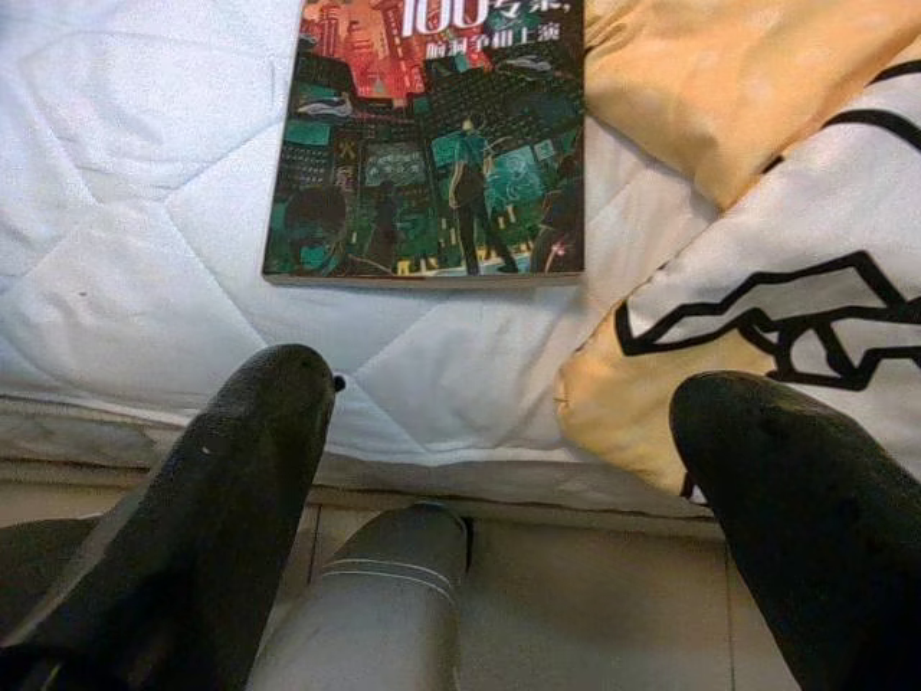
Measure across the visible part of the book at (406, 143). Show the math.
True size ≈ 14.2 cm
Edge pixels: (281, 143), (582, 143)
Apparent size = 582 - 281 = 301 px
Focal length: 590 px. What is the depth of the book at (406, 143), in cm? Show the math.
Distance = focal length * true size / apparent size = 590 * 14.2 / 301 = 27.8 cm
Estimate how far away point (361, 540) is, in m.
0.342
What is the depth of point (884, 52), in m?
0.224
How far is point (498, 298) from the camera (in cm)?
27.0
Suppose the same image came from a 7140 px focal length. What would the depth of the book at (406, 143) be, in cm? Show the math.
Distance = focal length * true size / apparent size = 7140 * 14.2 / 301 = 336.8 cm
